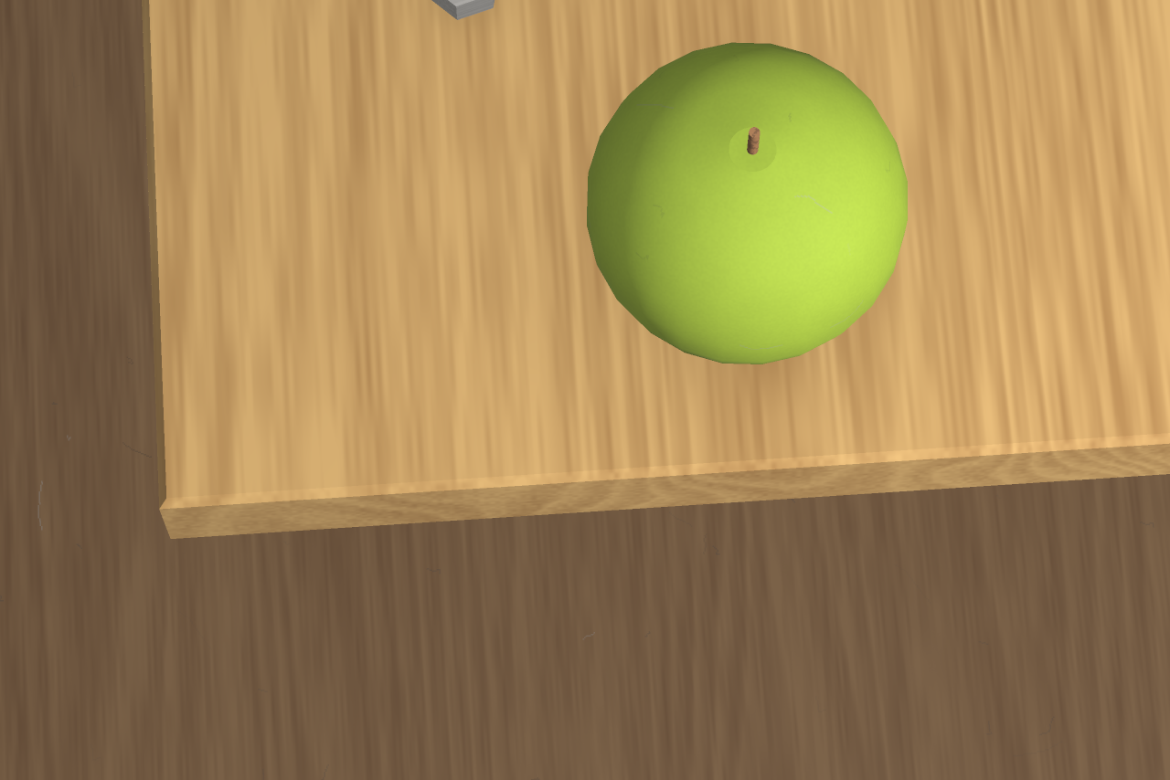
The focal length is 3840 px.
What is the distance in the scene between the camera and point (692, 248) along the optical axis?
849 mm

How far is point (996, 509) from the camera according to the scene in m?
1.715

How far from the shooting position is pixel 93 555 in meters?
1.709

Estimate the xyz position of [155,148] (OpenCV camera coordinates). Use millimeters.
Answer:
(-103, -58, 922)

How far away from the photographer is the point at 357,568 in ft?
5.601

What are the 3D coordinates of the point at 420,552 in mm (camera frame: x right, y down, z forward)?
(-73, 72, 1709)

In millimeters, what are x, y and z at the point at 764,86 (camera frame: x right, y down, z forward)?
(40, -68, 856)

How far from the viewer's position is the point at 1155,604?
1701 millimetres

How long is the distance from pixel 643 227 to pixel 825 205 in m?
0.041

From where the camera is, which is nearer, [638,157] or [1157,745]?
[638,157]

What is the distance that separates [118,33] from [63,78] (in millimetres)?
33

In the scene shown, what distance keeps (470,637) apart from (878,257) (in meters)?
0.855

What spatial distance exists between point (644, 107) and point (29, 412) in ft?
2.982

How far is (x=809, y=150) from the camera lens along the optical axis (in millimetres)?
850

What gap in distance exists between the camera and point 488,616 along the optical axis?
1.700m

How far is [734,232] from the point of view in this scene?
2.778 feet

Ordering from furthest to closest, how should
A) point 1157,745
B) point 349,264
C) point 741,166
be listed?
point 1157,745 > point 349,264 > point 741,166

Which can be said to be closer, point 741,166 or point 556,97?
point 741,166

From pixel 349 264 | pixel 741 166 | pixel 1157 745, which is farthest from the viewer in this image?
pixel 1157 745

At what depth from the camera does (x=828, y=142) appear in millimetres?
852

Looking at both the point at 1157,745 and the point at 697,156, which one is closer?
the point at 697,156

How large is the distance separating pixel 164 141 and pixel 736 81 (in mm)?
150
